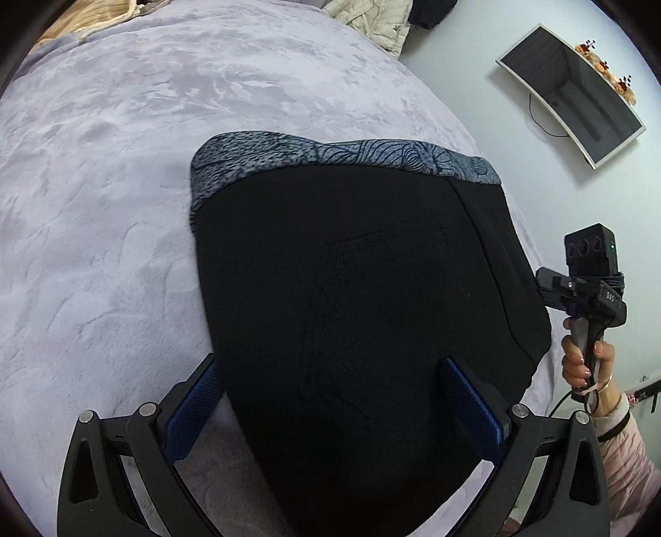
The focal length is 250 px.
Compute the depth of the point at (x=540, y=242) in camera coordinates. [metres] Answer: approx. 0.921 m
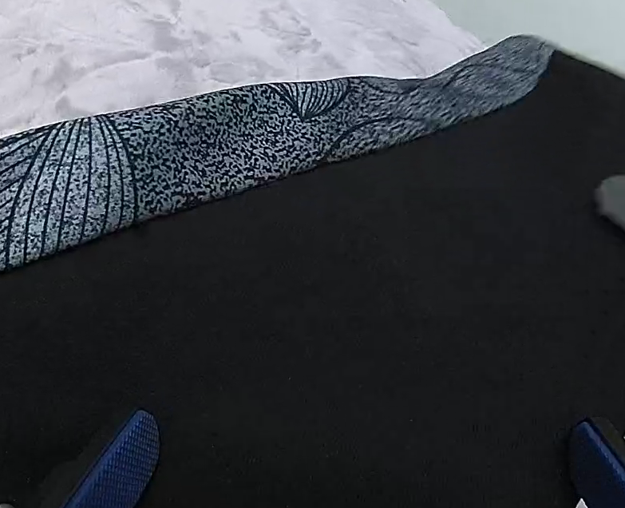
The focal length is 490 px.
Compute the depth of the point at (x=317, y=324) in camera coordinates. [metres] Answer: approx. 0.118 m
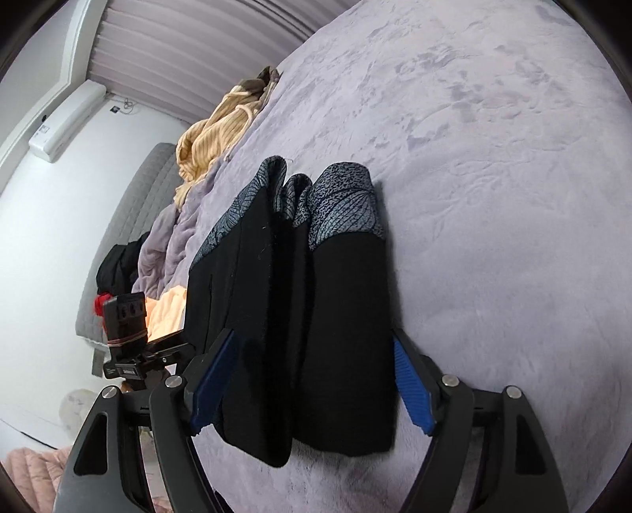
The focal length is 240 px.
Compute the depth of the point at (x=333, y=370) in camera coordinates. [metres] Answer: approx. 0.099 m
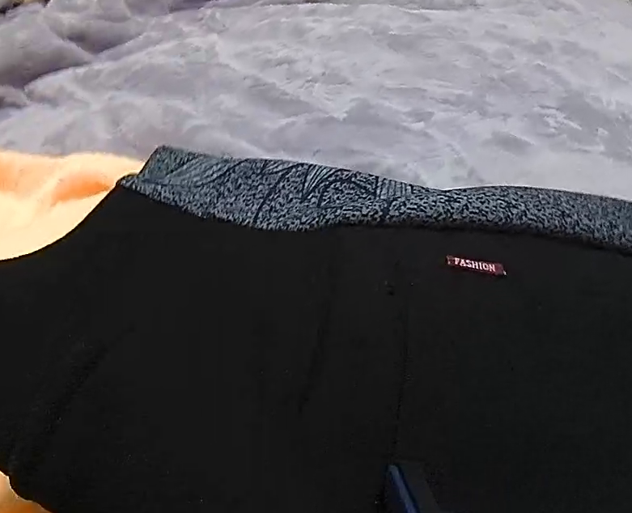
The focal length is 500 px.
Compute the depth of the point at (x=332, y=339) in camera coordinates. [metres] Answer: approx. 0.146 m
